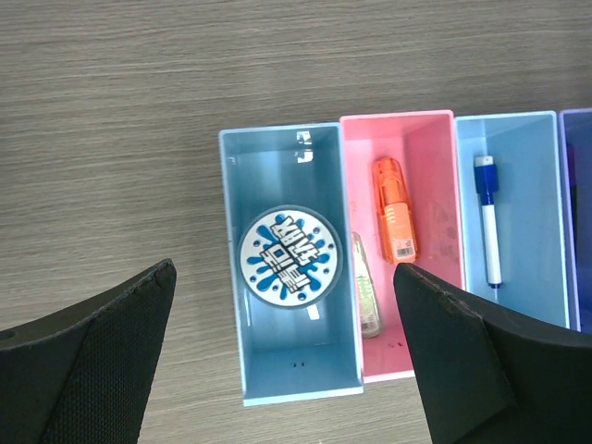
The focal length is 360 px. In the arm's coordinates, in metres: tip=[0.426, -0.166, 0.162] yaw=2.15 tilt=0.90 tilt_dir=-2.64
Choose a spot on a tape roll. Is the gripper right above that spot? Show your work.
Tape roll: pixel (289, 254)
Spot straight below the gripper: (277, 257)
Error right in the image ≈ 0.007 m
Error up in the image ≈ 0.001 m
Image right, in the arm's axes = (cos(yaw), sin(yaw)) = (cos(2.15), sin(2.15)) = (-0.547, 0.837)
Image up, in the arm's axes = (-sin(yaw), cos(yaw)) = (-0.837, -0.547)
Move = error right × image right + error up × image up = 0.007 × (-0.547, 0.837) + 0.001 × (-0.837, -0.547) = (-0.005, 0.005) m
New position = tip + move = (0.426, -0.166) + (-0.005, 0.005) = (0.421, -0.161) m
Length of the move = √((-0.005)² + 0.005²) = 0.007 m
Lined up (within 0.02 m)? 0.007 < 0.02, so yes
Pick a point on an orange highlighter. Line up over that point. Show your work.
Orange highlighter: pixel (393, 208)
Spot straight below the gripper: (277, 257)
Error right in the image ≈ 0.095 m
Error up in the image ≈ 0.034 m
Image right, in the arm's axes = (cos(yaw), sin(yaw)) = (cos(2.15), sin(2.15)) = (-0.547, 0.837)
Image up, in the arm's axes = (-sin(yaw), cos(yaw)) = (-0.837, -0.547)
Move = error right × image right + error up × image up = 0.095 × (-0.547, 0.837) + 0.034 × (-0.837, -0.547) = (-0.080, 0.061) m
New position = tip + move = (0.426, -0.166) + (-0.080, 0.061) = (0.346, -0.105) m
Length of the move = √((-0.080)² + 0.061²) = 0.101 m
Lined up already (within 0.02 m)? 0.101 ≥ 0.02, so no
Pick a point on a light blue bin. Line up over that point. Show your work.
Light blue bin: pixel (527, 231)
Spot straight below the gripper: (277, 257)
Error right in the image ≈ 0.198 m
Error up in the image ≈ 0.016 m
Image right, in the arm's axes = (cos(yaw), sin(yaw)) = (cos(2.15), sin(2.15)) = (-0.547, 0.837)
Image up, in the arm's axes = (-sin(yaw), cos(yaw)) = (-0.837, -0.547)
Move = error right × image right + error up × image up = 0.198 × (-0.547, 0.837) + 0.016 × (-0.837, -0.547) = (-0.122, 0.157) m
New position = tip + move = (0.426, -0.166) + (-0.122, 0.157) = (0.304, -0.009) m
Length of the move = √((-0.122)² + 0.157²) = 0.199 m
Lined up already (within 0.02 m)? 0.199 ≥ 0.02, so no
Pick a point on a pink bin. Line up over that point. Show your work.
Pink bin: pixel (433, 203)
Spot straight below the gripper: (277, 257)
Error right in the image ≈ 0.116 m
Error up in the image ≈ 0.037 m
Image right, in the arm's axes = (cos(yaw), sin(yaw)) = (cos(2.15), sin(2.15)) = (-0.547, 0.837)
Image up, in the arm's axes = (-sin(yaw), cos(yaw)) = (-0.837, -0.547)
Move = error right × image right + error up × image up = 0.116 × (-0.547, 0.837) + 0.037 × (-0.837, -0.547) = (-0.094, 0.077) m
New position = tip + move = (0.426, -0.166) + (-0.094, 0.077) = (0.332, -0.089) m
Length of the move = √((-0.094)² + 0.077²) = 0.122 m
Lined up already (within 0.02 m)? 0.122 ≥ 0.02, so no
